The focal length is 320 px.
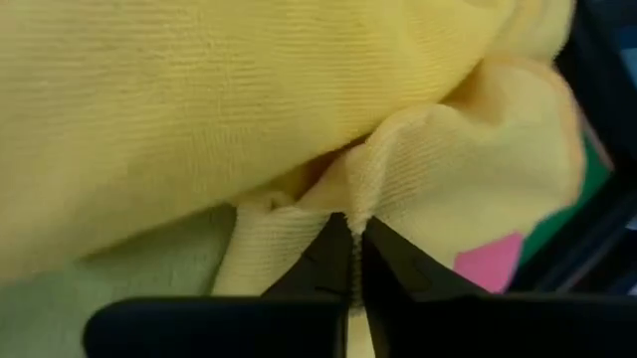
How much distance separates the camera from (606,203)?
22.0 centimetres

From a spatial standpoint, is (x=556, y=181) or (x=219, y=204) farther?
(x=556, y=181)

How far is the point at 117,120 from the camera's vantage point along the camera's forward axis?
0.079 m

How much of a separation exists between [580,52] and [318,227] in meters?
0.190

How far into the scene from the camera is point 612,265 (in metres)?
0.235

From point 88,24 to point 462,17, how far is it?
0.407ft

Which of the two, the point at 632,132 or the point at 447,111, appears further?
the point at 632,132

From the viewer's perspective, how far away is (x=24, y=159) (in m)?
0.075

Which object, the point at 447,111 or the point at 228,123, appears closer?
the point at 228,123

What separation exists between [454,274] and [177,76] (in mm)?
79

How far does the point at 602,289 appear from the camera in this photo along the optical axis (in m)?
0.236

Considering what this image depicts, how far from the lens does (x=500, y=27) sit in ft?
0.428

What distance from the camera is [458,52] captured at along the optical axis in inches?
4.89

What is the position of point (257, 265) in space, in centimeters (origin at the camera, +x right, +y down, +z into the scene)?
(-1.9, 2.8, 10.4)

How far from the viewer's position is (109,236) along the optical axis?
3.46 inches

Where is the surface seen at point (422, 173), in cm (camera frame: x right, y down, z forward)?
(3.7, -0.2, 11.2)

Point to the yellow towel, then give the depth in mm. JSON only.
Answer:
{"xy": [299, 130], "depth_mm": 100}

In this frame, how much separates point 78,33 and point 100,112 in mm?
18
